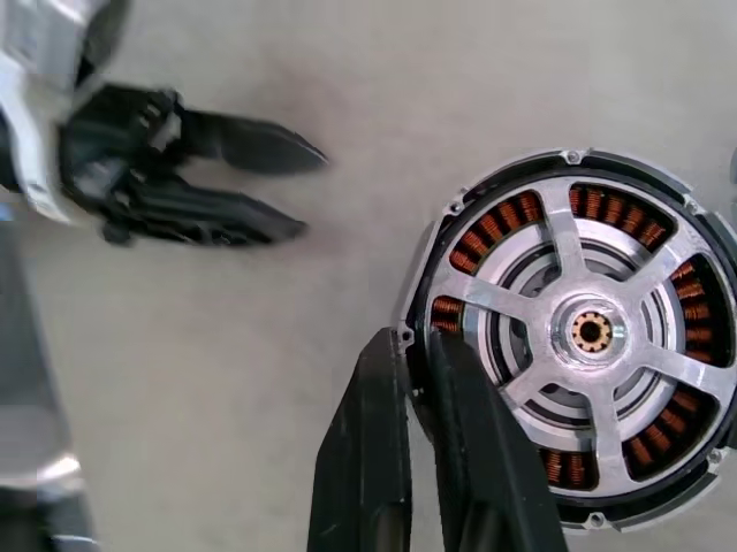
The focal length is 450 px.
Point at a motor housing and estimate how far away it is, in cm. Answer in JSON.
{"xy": [576, 334], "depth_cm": 9.5}
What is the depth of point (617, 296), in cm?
9.5
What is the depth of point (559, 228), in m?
0.10
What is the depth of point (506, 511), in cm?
5.7
